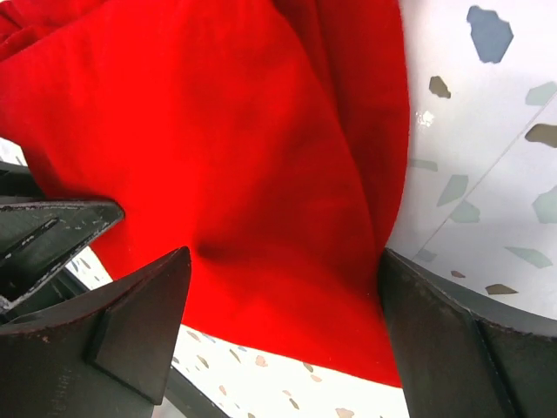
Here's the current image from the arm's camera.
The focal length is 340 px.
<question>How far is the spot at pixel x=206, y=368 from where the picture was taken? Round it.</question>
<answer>It's about 14in away.</answer>
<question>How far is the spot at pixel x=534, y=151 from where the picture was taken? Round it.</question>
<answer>It's about 4in away.</answer>
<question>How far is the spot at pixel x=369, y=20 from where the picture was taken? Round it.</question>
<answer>It's about 4in away.</answer>
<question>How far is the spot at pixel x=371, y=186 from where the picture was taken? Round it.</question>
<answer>It's about 5in away.</answer>
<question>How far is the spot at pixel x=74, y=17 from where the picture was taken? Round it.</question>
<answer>It's about 7in away.</answer>
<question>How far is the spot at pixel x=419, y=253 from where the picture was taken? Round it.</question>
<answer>It's about 5in away.</answer>
